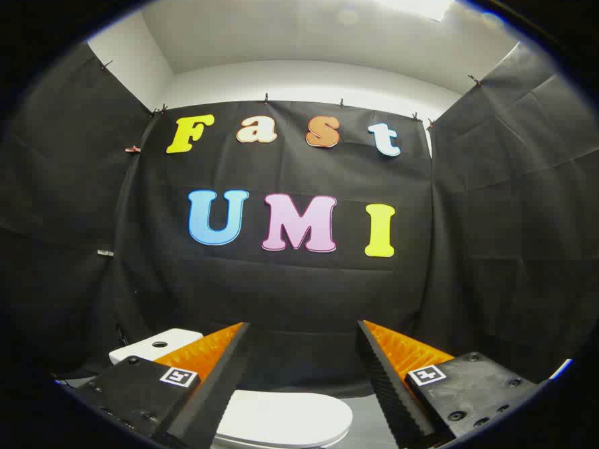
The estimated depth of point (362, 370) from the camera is 0.84 m.
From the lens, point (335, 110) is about 1.38 m away.
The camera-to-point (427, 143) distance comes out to 1.27 m.
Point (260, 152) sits 1.23 m from the camera.
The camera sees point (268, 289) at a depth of 0.96 m.
